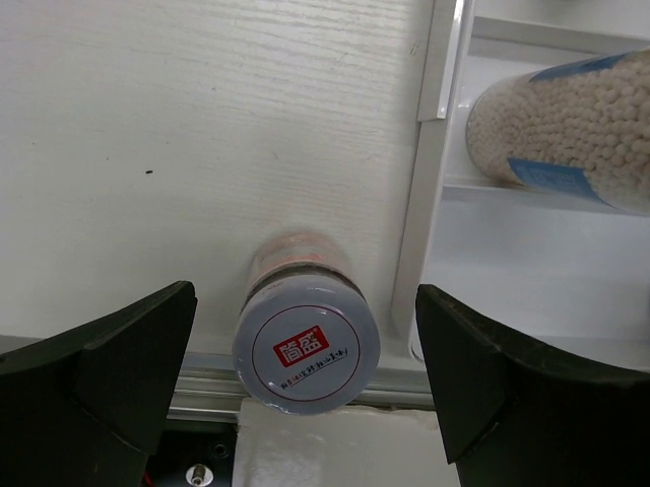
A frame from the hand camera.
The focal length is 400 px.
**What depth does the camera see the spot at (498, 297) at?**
approximately 264 millimetres

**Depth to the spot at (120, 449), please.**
approximately 97 millimetres

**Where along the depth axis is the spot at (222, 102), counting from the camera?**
approximately 222 millimetres

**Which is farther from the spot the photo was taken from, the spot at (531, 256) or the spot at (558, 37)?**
the spot at (531, 256)

